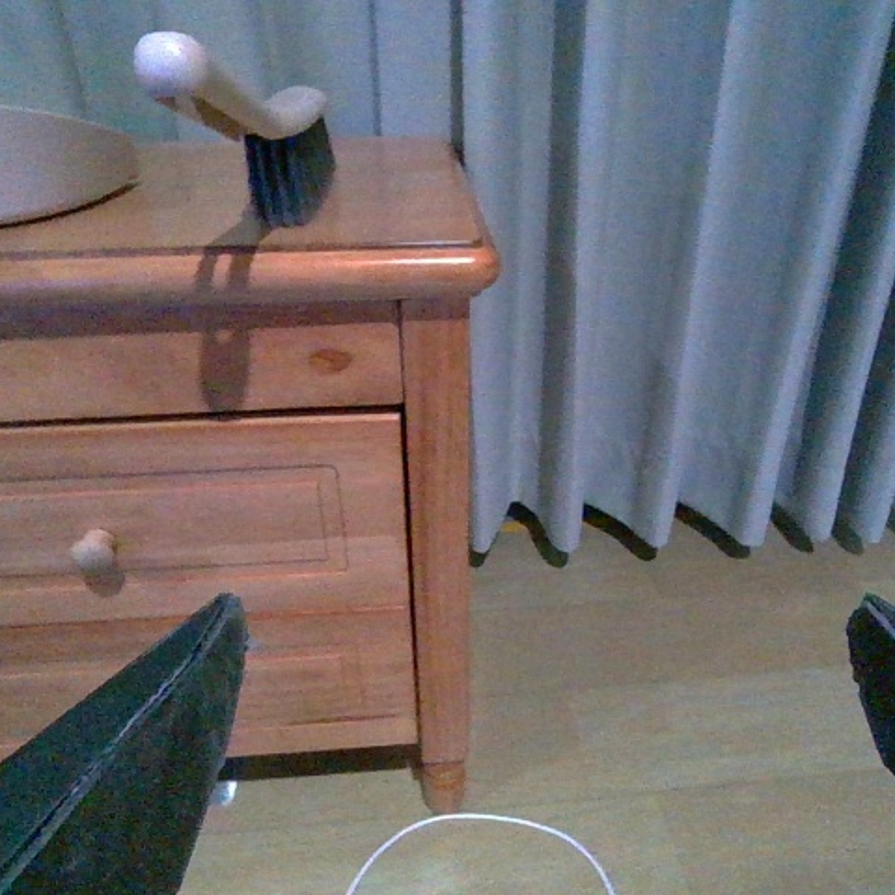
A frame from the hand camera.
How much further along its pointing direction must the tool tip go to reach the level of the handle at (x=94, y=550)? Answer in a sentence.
In the pointing direction, the distance still to close between the jaws and the handle at (x=94, y=550) is 10.4 inches.

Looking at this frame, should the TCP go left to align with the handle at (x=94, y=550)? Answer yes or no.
yes

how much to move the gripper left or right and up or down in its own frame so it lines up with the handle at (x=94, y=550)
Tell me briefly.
It's 9.1 inches left and 7.5 inches down.

